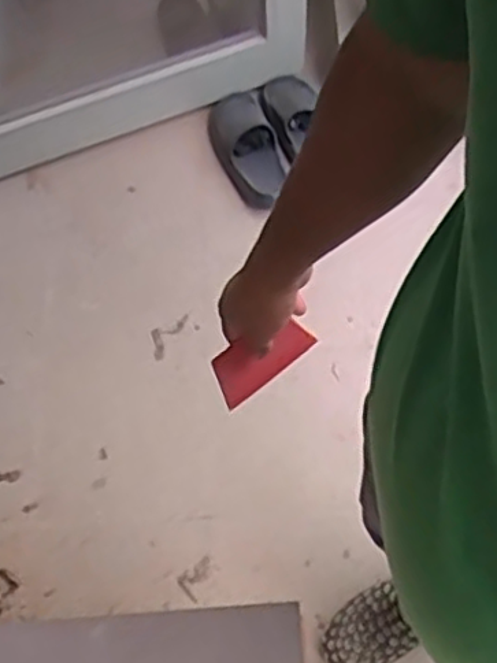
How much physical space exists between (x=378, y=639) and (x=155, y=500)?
42.1cm

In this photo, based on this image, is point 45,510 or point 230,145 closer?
point 45,510

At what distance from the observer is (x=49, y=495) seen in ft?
4.438

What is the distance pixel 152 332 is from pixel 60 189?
348mm

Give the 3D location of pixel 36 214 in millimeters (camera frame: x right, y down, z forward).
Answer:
(-406, -224, 1538)

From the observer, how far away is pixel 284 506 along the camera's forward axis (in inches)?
52.14

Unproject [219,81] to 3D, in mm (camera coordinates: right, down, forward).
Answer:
(-55, -479, 1545)

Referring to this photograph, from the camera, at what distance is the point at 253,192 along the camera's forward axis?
1.521 meters

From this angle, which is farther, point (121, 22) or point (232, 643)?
point (121, 22)

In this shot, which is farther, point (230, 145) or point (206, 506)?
point (230, 145)

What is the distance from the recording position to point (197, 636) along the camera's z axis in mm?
898

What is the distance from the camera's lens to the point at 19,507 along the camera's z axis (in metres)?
1.342

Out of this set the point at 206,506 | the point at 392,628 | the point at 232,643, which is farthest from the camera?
the point at 206,506

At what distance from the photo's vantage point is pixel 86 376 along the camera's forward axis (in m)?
1.433

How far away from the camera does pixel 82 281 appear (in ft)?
4.947

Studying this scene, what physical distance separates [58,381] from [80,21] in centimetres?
72.5

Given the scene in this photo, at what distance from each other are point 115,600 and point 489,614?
3.464 feet

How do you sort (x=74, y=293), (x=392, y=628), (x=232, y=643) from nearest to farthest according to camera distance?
(x=232, y=643) < (x=392, y=628) < (x=74, y=293)

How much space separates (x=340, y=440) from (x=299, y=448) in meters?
0.071

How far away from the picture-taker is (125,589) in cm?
127.8

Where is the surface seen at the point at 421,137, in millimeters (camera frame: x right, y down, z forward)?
(110, -124, 513)

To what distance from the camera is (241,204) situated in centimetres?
152.4

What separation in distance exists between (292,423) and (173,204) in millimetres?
485
